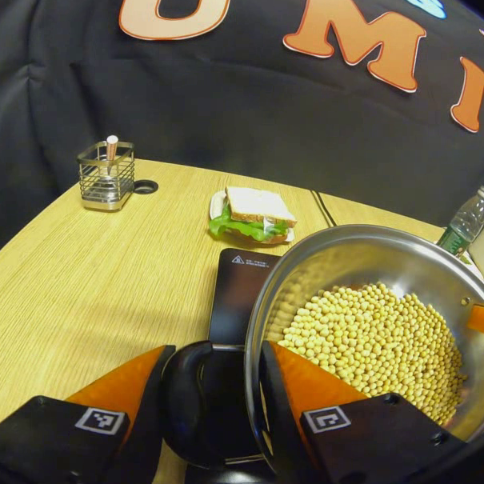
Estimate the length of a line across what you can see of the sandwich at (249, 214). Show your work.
Actual size: about 14.5 cm
Edge pixels: (211, 208), (296, 222)
Size in pixels = sqrt((296 - 211)^2 + (222 - 208)^2) = 86 px
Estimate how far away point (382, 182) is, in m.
0.593
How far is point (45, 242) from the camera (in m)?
0.314
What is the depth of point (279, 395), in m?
0.079
